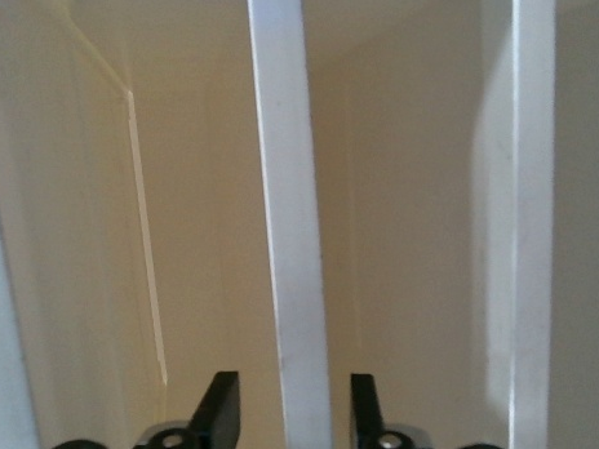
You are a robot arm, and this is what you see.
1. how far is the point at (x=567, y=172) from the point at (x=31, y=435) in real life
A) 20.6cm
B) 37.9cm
A
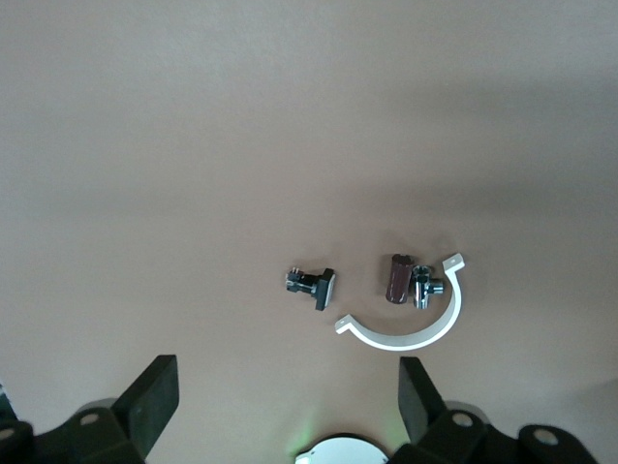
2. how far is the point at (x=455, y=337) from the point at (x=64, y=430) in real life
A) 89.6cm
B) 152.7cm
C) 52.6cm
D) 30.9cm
C
